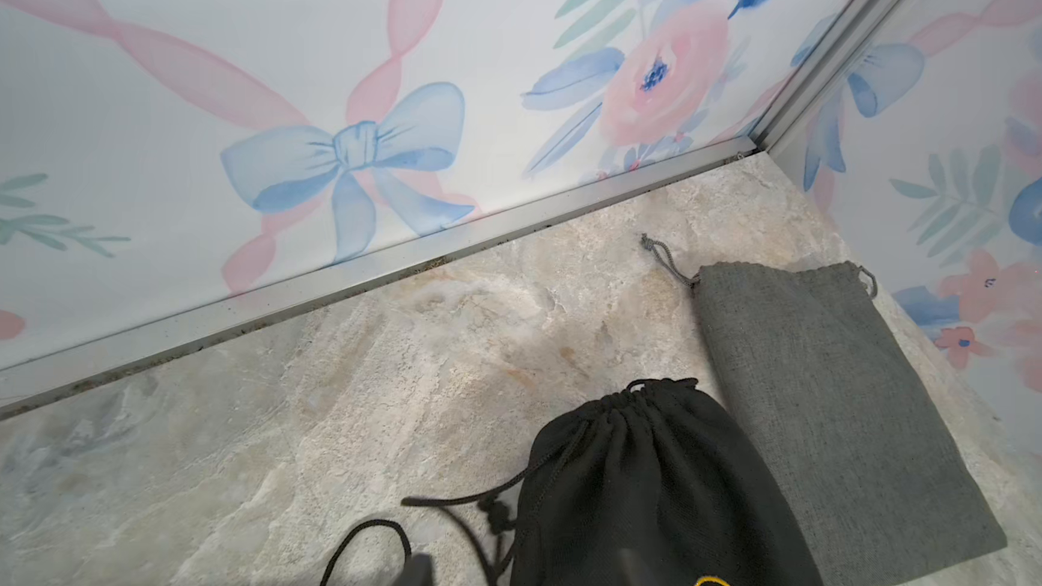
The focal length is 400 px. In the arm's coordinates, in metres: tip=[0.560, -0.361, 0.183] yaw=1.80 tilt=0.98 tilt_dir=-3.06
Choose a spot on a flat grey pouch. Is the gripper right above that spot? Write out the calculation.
Flat grey pouch: pixel (832, 407)
Where the gripper would land: (465, 571)
Error right in the image ≈ 0.278 m
Error up in the image ≈ 0.105 m
Image right, in the arm's axes = (cos(yaw), sin(yaw)) = (cos(1.80), sin(1.80)) = (-0.227, 0.974)
Image up, in the arm's axes = (-sin(yaw), cos(yaw)) = (-0.974, -0.227)
Move = error right × image right + error up × image up = 0.278 × (-0.227, 0.974) + 0.105 × (-0.974, -0.227) = (-0.165, 0.247) m
New position = tip + move = (0.560, -0.361) + (-0.165, 0.247) = (0.395, -0.114) m
Distance to move = √((-0.165)² + 0.247²) = 0.297 m
Lined up (within 0.02 m)? 0.297 ≥ 0.02, so no
